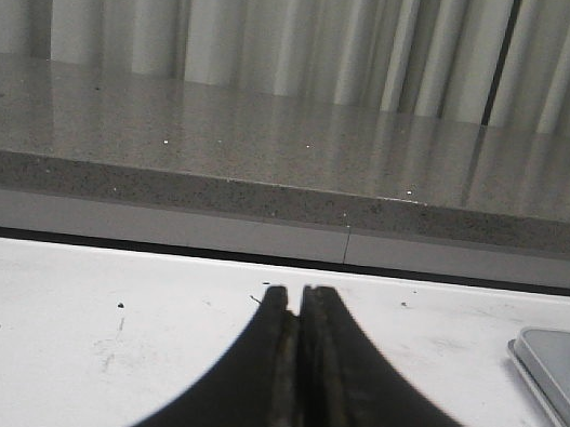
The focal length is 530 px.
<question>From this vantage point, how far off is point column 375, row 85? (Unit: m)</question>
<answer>1.083 m.</answer>
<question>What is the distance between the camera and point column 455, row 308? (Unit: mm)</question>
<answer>567 mm.</answer>
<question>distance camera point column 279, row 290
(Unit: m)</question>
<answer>0.123 m.</answer>
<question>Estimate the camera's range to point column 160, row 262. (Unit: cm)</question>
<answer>57.5 cm.</answer>
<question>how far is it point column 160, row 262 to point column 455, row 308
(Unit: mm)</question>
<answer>320 mm.</answer>
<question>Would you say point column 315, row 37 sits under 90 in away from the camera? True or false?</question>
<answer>True.</answer>
